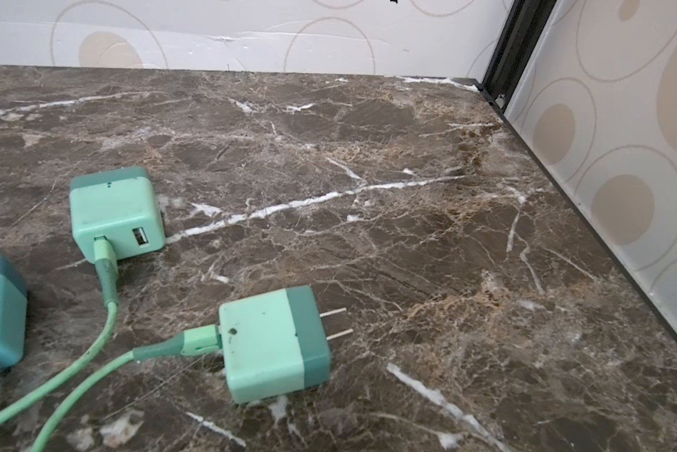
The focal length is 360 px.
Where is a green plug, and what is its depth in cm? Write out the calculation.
Position in the image: (270, 347)
Endpoints: (223, 356), (324, 332)
Apparent size = sqrt((324 - 223)^2 + (356 - 332)^2) = 104 px
Real size ≈ 4.4 cm
Depth = focal length * real size / apparent size = 360 * 4.4 / 104 = 15.2 cm
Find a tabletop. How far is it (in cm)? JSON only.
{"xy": [438, 223], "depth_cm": 25.3}
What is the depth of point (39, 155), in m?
0.249
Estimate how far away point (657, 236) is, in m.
0.293
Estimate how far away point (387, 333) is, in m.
0.197
